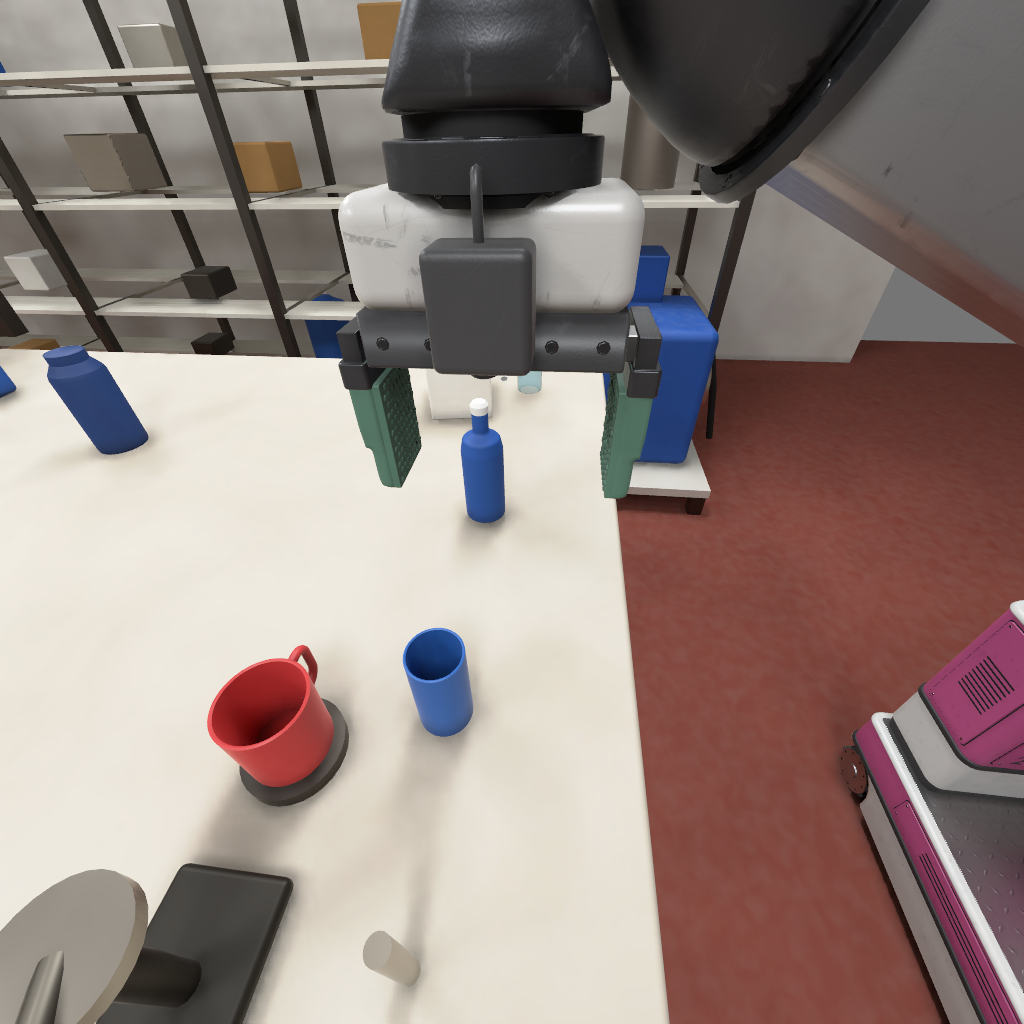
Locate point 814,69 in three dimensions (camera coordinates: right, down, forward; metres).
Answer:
(0.071, -0.104, 0.106)

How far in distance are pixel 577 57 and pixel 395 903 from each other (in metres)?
0.61

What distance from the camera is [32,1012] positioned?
10.18 inches

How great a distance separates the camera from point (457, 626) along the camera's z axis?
0.69 meters

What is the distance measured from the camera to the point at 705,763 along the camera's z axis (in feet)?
4.13

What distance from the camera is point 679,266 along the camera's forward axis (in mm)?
2525

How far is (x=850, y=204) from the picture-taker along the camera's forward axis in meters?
0.13

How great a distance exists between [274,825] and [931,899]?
1271mm

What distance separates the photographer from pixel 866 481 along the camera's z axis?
2.24m

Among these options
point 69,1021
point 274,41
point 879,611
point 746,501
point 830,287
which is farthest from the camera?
point 830,287

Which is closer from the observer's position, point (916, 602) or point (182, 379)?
point (182, 379)

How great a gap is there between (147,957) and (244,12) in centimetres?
402.1

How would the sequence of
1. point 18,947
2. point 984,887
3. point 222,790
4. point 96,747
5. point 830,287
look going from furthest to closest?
point 830,287, point 984,887, point 96,747, point 222,790, point 18,947

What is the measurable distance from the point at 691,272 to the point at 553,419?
2639 mm

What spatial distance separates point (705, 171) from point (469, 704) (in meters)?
0.55

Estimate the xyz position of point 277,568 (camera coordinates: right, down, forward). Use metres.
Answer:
(-0.410, 0.099, 0.787)

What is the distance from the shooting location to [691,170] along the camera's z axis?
9.029 ft

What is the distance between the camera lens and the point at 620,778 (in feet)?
1.72

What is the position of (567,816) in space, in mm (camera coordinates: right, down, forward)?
(61, 336, 496)

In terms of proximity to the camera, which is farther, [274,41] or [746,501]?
[274,41]

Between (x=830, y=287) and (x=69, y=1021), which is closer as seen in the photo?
(x=69, y=1021)

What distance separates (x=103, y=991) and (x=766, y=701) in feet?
5.09

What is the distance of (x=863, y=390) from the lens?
3010 mm
